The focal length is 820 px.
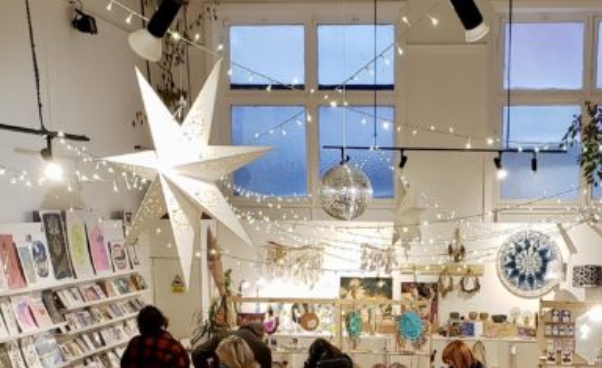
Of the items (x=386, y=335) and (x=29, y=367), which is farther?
(x=386, y=335)

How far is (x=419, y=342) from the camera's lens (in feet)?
25.1

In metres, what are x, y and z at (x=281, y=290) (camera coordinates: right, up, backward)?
(-0.19, -1.10, -8.51)

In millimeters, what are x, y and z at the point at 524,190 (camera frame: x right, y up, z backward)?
(2305, -55, -8311)

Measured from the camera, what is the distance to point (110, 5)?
26.4 feet

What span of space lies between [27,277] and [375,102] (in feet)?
12.9

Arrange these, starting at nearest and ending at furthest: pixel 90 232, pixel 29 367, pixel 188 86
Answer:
pixel 29 367 → pixel 90 232 → pixel 188 86

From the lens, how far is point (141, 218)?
388 centimetres

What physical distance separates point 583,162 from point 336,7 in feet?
10.0

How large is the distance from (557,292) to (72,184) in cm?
457

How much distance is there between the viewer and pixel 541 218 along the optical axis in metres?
8.12

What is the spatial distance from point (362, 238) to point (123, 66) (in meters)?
2.87

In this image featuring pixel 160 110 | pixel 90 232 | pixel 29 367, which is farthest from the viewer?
pixel 90 232

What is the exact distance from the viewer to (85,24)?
293 inches

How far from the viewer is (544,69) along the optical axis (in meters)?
8.37

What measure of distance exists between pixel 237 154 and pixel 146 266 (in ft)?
16.1

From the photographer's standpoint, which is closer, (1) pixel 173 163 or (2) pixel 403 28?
(1) pixel 173 163

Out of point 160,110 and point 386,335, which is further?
point 386,335

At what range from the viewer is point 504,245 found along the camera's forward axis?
802 cm

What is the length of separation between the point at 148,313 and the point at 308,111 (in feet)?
10.8

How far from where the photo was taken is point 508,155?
834 centimetres

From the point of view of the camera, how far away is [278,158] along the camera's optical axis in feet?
29.8

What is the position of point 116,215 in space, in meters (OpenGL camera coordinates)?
(-1.70, -0.32, -8.13)
